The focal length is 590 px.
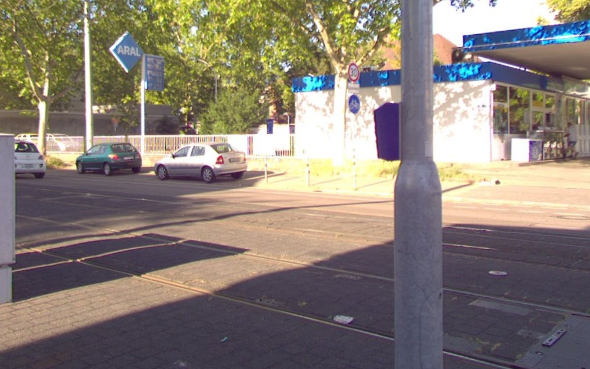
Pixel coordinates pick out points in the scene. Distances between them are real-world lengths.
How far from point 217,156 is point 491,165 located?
33.4 feet

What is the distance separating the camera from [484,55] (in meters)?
24.5

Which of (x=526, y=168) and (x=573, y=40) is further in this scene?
(x=526, y=168)

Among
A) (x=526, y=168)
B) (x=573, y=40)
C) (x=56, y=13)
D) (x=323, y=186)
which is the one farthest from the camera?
(x=56, y=13)

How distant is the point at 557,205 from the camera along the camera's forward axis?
14.1 meters

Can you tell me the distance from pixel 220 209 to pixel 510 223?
521 centimetres

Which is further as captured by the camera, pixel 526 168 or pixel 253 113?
pixel 253 113

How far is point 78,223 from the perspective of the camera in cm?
945

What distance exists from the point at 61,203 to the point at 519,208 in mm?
10050

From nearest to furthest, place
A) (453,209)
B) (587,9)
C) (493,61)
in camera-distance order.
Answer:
(453,209) < (493,61) < (587,9)

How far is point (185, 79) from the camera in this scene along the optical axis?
57002 mm

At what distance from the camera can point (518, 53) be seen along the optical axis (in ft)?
78.8

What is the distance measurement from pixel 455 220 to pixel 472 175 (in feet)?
33.1

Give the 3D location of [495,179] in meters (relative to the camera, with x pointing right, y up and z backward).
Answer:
(6.09, 0.19, -18.38)

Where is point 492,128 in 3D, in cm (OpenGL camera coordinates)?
(766, 218, -2324)

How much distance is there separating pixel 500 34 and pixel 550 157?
6435 mm

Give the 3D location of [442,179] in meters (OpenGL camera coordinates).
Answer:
(4.56, 0.18, -18.62)

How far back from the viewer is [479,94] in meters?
23.2

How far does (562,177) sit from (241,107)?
17.4 meters

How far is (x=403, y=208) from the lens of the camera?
42.4 feet

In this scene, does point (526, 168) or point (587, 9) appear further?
point (587, 9)

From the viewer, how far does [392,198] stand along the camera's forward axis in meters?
15.9

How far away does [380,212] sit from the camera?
11.3 meters
